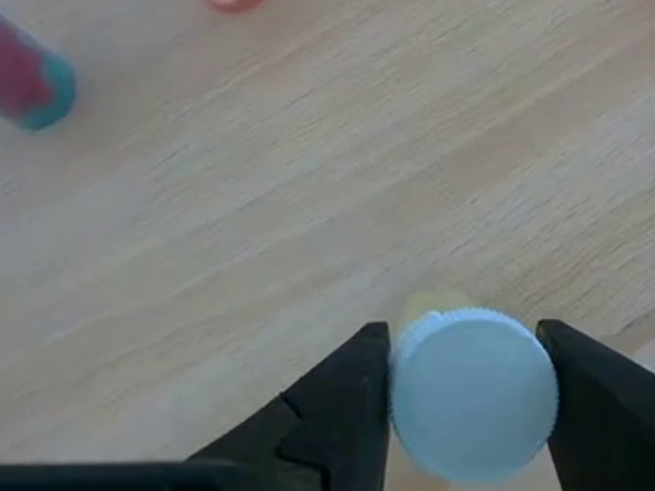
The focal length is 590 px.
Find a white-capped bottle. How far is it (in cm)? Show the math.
Location: (471, 394)
Endpoints: (391, 387), (558, 392)
Size in the image = √((558 − 391)² + (392 − 387)²) = 167 px
Actual size ≈ 2.5 cm
Depth = focal length × actual size ÷ size in the image = 590 × 2.5 ÷ 167 = 8.8 cm
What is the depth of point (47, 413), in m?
0.150
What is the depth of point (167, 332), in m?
0.153
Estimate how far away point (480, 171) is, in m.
0.158
